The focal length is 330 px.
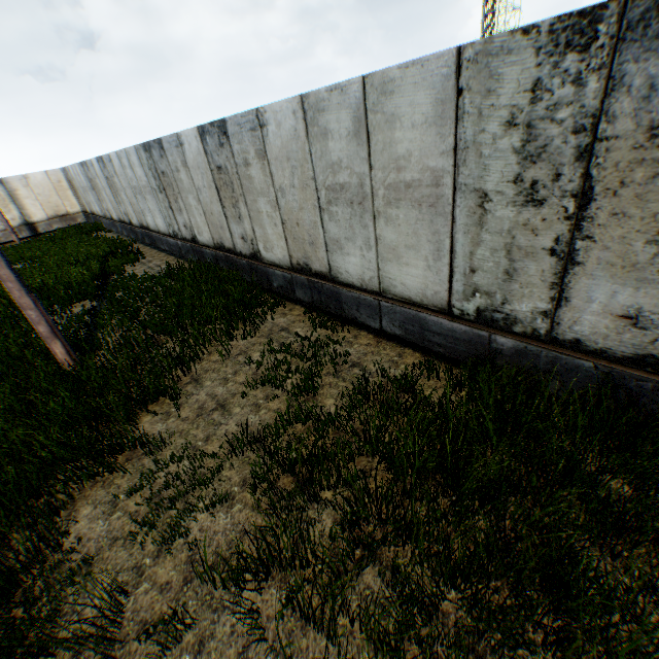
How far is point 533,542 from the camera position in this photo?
8.69ft

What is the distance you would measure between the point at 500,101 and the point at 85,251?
55.3 feet

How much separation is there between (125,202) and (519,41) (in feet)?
52.9

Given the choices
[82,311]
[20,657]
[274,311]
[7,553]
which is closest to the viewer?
[20,657]

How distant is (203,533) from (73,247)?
17227mm

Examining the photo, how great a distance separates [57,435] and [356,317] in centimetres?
480

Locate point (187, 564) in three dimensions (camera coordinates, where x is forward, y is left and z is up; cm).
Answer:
(317, 136, -226)

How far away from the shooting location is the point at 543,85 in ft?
9.28

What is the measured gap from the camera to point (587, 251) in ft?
10.3

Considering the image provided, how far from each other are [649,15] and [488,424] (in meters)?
3.36

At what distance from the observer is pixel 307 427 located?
4164mm

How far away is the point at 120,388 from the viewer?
17.2ft

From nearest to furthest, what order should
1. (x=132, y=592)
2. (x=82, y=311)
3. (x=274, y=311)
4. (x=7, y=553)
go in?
1. (x=132, y=592)
2. (x=7, y=553)
3. (x=274, y=311)
4. (x=82, y=311)

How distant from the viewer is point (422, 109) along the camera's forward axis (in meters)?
3.63

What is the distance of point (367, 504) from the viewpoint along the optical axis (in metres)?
3.34

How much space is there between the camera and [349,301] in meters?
6.07

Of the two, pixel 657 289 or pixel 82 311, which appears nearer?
pixel 657 289

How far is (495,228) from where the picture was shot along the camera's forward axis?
3645 mm

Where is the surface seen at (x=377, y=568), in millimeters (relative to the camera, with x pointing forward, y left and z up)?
(2900, -421, -2107)

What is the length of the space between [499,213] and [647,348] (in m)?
1.91

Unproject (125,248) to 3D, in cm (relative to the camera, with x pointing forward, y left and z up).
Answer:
(1442, 895, 354)

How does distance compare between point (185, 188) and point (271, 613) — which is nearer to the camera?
point (271, 613)

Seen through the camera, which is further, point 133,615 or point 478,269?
point 478,269
